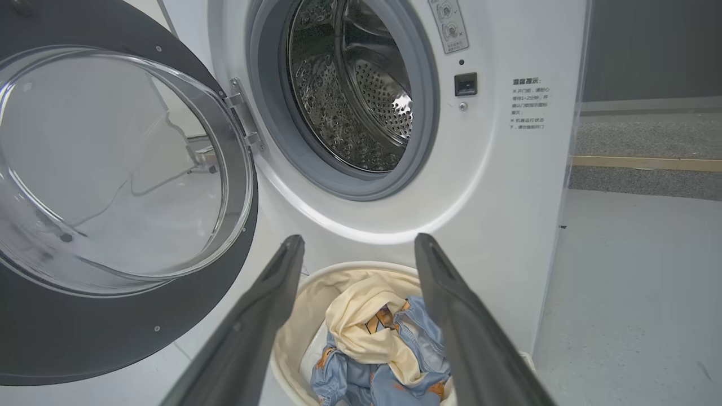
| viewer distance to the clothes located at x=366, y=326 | 37.6 centimetres |
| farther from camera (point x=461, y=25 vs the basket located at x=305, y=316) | The basket located at x=305, y=316 |
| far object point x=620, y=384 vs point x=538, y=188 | Point x=620, y=384 |
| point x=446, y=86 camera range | 30.0 centimetres |
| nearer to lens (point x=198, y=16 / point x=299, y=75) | Point x=198, y=16 |
